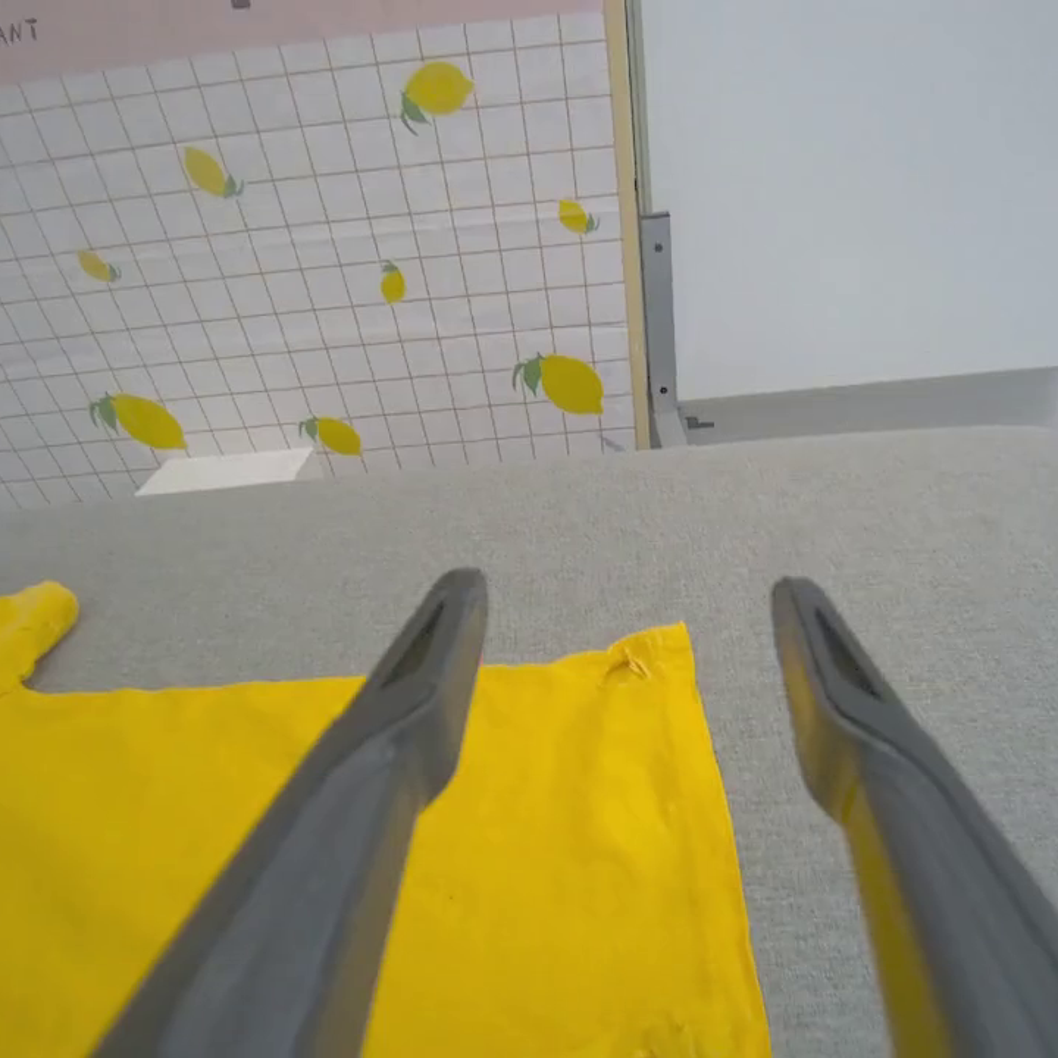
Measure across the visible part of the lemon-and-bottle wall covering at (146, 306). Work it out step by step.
Physical span ~ 49.0 cm
Edges: (124, 65), (161, 458)
Span in the image = sqrt((161 - 124)**2 + (458 - 65)**2) = 395 px
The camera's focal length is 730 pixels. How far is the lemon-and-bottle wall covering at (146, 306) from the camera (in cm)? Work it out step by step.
Depth = focal length * physical span / span in the image = 730 * 49.0 / 395 = 90.6 cm
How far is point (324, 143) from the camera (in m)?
0.81
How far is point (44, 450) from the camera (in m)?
1.02
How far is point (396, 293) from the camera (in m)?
0.91
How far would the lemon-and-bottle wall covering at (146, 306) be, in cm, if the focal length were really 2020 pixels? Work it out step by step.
Depth = focal length * physical span / span in the image = 2020 * 49.0 / 395 = 250.6 cm
